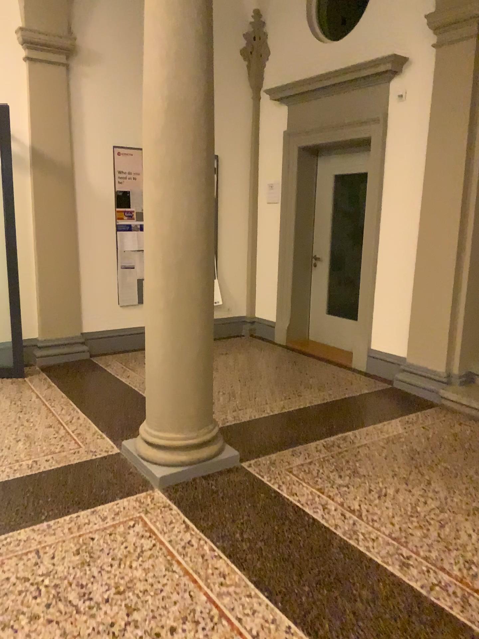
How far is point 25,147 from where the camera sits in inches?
179

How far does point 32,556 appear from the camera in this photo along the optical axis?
88.2 inches

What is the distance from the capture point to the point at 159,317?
2869 millimetres

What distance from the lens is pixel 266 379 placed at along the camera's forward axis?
4.66 meters

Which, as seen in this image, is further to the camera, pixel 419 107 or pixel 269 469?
pixel 419 107

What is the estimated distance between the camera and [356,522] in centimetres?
255

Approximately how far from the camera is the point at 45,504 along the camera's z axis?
2.64 metres

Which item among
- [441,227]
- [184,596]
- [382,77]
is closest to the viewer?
[184,596]

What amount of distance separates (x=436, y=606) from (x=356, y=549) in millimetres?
413

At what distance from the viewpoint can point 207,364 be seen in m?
3.12

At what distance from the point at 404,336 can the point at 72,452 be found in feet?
9.62

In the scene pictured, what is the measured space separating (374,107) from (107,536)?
162 inches

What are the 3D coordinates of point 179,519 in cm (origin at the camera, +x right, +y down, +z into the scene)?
(-28, 98, 253)

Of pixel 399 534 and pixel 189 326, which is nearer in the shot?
pixel 399 534

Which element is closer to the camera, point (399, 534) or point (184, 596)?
point (184, 596)

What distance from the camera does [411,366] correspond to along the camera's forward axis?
179 inches

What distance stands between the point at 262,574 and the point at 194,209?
1775 millimetres

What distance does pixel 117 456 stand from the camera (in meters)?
3.12

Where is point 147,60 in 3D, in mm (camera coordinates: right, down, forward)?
(-453, -1253, 2635)

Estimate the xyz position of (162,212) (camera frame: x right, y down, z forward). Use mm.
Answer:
(-399, -524, 2773)

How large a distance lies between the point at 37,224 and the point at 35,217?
80 millimetres

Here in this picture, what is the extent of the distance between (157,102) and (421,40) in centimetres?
271

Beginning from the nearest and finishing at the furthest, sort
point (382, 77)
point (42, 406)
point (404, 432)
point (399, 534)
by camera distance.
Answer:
point (399, 534)
point (404, 432)
point (42, 406)
point (382, 77)
